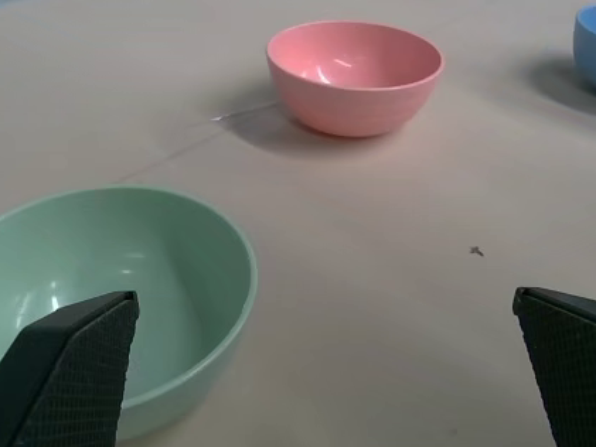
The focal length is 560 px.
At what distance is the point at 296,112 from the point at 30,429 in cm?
36.7

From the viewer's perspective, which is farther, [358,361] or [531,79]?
[531,79]

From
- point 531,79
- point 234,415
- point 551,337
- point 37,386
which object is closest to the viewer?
point 37,386

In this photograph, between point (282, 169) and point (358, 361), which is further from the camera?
point (282, 169)

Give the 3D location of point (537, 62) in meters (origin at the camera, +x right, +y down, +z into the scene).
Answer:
(0.230, -0.155, 0.555)

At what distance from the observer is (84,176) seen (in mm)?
377

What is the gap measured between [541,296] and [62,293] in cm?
23.9

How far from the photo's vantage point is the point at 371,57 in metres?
0.46

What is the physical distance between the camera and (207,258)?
265 mm

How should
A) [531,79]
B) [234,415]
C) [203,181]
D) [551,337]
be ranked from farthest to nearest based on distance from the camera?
[531,79] → [203,181] → [234,415] → [551,337]

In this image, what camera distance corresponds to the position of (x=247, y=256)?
0.24 metres

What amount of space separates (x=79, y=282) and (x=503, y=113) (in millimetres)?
357

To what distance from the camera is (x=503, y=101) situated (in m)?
0.49

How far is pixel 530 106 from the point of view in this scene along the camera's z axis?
48.2cm

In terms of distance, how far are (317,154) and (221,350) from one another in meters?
0.23

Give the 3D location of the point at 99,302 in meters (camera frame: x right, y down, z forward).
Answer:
(-0.034, 0.013, 0.094)

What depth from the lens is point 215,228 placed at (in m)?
0.26

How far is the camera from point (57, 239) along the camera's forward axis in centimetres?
28.3

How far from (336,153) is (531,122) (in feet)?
0.56

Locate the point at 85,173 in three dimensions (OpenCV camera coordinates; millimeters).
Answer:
(-146, -34, 381)

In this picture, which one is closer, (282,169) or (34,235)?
(34,235)

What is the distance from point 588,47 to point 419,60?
150mm

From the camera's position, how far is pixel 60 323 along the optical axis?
78mm
